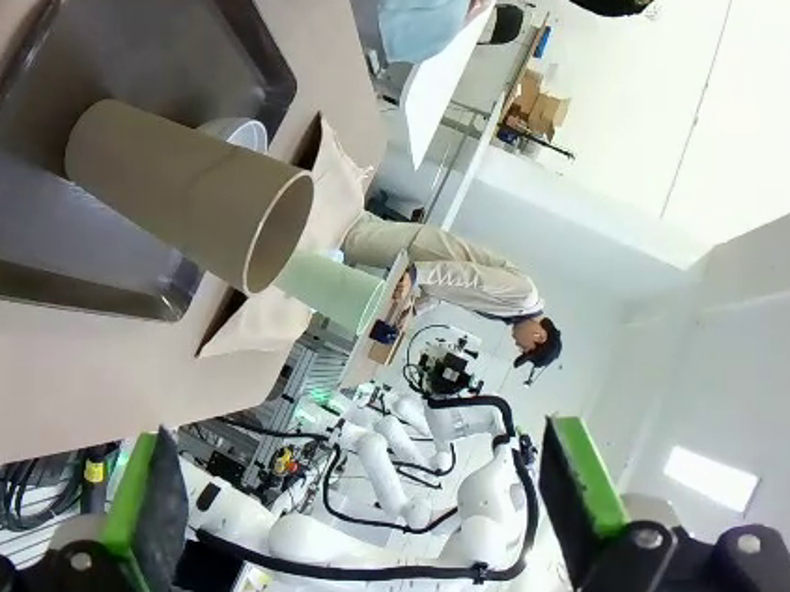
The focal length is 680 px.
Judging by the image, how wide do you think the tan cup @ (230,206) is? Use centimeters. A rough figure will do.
7 centimeters or so.
